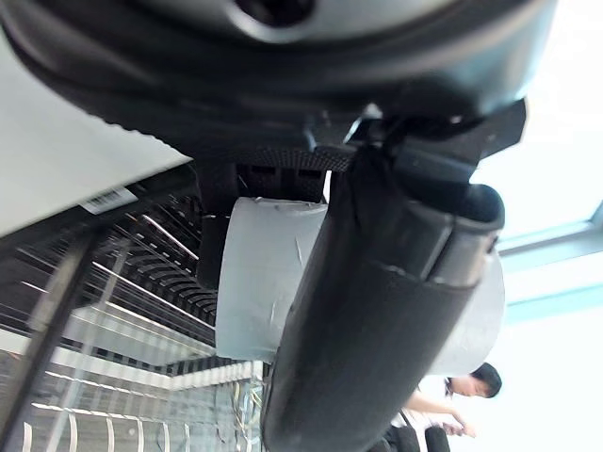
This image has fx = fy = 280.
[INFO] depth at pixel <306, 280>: 6.5 centimeters.
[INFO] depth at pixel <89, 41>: 4.1 centimeters.
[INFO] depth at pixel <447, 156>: 5.2 centimeters.
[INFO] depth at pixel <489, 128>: 5.2 centimeters.
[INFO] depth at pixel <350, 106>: 4.8 centimeters.
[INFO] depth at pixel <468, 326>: 11.8 centimeters.
